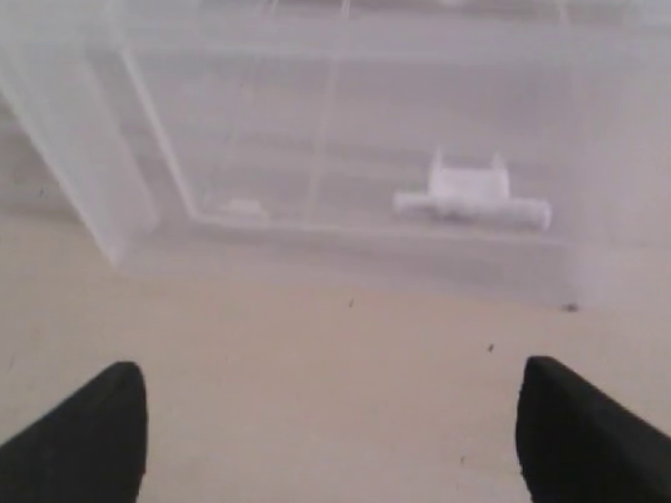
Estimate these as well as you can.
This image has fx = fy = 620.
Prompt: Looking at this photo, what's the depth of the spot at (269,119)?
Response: 27.5 centimeters

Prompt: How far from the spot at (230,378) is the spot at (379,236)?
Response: 10.3 centimeters

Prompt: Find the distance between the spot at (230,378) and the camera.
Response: 28.2 centimeters

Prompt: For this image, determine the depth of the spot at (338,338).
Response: 29.5 centimeters

